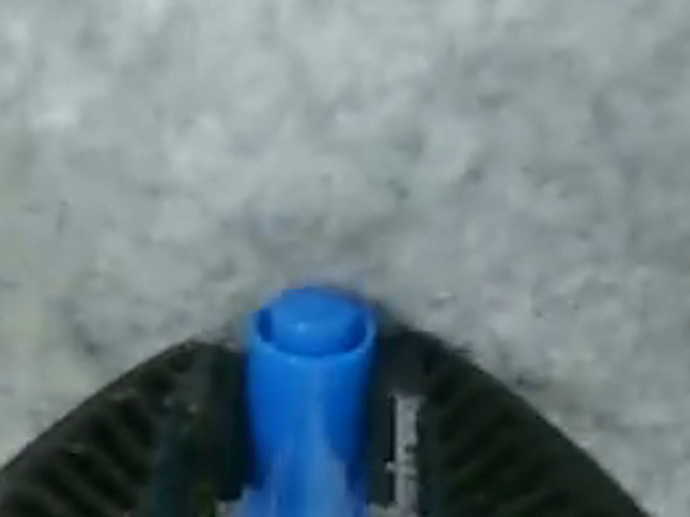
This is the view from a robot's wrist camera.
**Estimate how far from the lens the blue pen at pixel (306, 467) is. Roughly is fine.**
It's 12 cm away.

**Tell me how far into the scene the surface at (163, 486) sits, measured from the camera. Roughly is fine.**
About 11 cm from the camera.

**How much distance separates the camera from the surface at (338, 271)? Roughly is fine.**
That's 11 cm.

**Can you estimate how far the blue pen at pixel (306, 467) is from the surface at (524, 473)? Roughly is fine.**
Close to 2 cm.

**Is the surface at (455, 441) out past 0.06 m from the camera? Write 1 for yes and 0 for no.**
1

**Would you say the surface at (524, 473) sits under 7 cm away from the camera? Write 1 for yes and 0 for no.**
0

